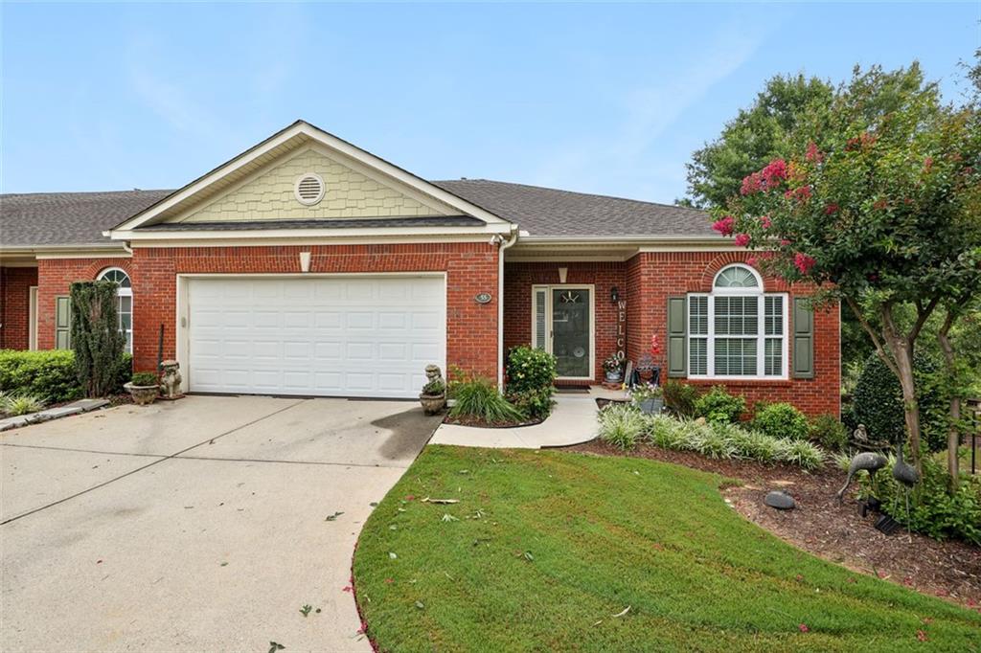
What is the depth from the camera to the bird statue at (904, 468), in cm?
379.7
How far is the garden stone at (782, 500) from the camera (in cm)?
423.8
